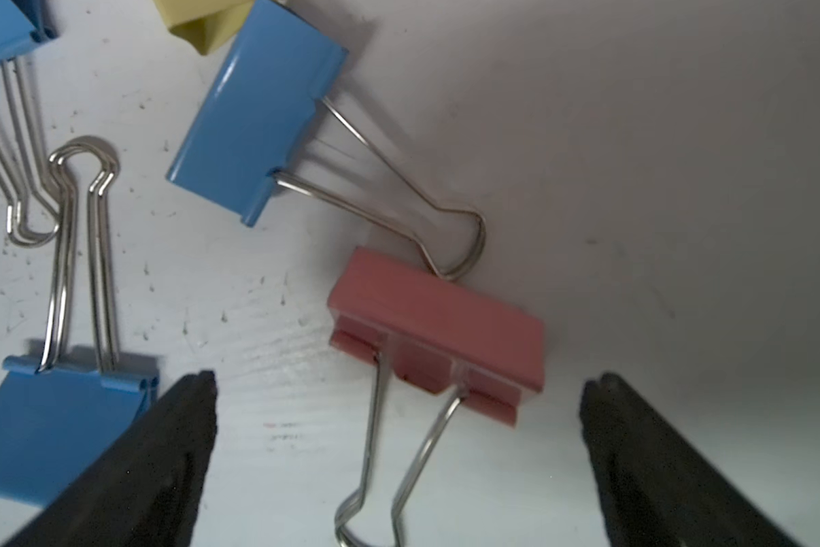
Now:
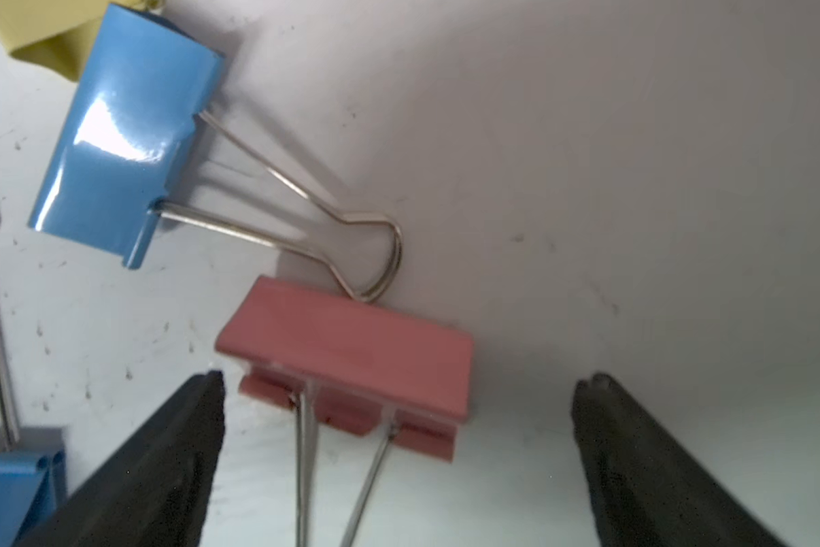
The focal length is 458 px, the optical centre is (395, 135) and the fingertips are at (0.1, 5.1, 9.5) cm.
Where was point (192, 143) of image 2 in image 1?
[310, 123]
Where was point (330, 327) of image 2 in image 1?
[415, 298]
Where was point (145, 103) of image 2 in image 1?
[275, 85]
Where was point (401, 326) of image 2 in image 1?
[479, 304]
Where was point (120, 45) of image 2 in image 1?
[261, 33]
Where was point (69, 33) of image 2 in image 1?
[214, 15]
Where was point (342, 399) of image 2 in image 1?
[424, 357]
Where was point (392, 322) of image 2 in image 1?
[471, 300]
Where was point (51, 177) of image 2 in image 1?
[187, 141]
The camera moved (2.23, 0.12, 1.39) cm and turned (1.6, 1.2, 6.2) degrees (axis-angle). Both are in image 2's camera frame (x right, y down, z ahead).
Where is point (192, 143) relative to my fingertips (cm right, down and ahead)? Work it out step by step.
In image 1: (310, 123)
Lens distortion: small
Without the rotation = (310, 123) rotated by (-1.6, -1.2, -6.2) degrees = (300, 146)
Disparity in x = 300 - 192 = 108 px
Pixels from centre = 300 - 395 = -95 px
Depth = (focal length * move right - pixels from centre * move ahead) / disparity = (458 * 2.23 - (-95) * 1.39) / 108 = (1021.34 - (-132.05)) / 108 = 1153.39 / 108 = 10.7 cm
Right of the camera = (x - centre x) * depth / focal length = (192 - 395) * 10.7 / 458 = -4.7 cm
Down from the camera = (y - centre y) * depth / focal length = (143 - 135) * 10.7 / 458 = 0.2 cm
Offset = (right, down, depth) - fingertips = (-4.7, 0.2, 10.7) - (0.1, 5.1, 9.5) = (-4.8, -4.9, 1.2) cm
Between the fingers? no
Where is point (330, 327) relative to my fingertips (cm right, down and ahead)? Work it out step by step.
In image 1: (415, 298)
Lens distortion: small
Without the rotation = (415, 298) rotated by (-1.6, -1.2, -6.2) degrees = (424, 310)
Disparity in x = 424 - 330 = 94 px
Pixels from centre = 424 - 395 = 29 px
Depth = (focal length * move right - pixels from centre * move ahead) / disparity = (458 * 2.23 - 29 * 1.39) / 94 = (1021.34 - 40.31) / 94 = 981.03 / 94 = 10.4 cm
Right of the camera ≈ -1.5 cm
Down from the camera ≈ 4.1 cm
Offset = (right, down, depth) - fingertips = (-1.5, 4.1, 10.4) - (0.1, 5.1, 9.5) = (-1.6, -1.0, 0.9) cm
Between the fingers? maybe
